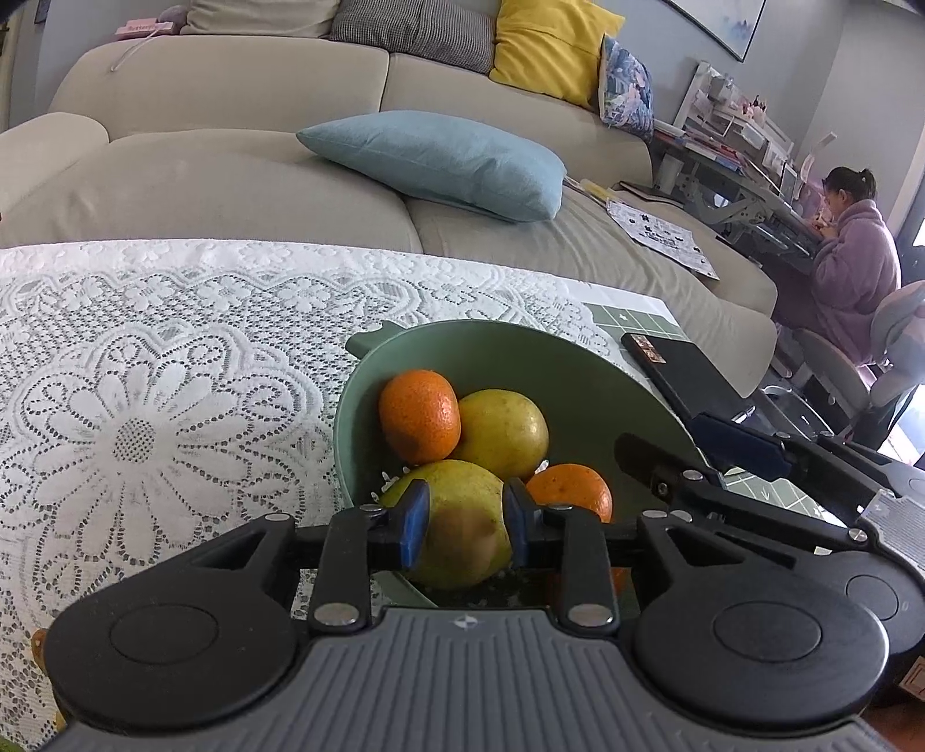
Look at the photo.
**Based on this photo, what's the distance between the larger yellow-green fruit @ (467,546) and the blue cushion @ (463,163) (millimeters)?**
599 mm

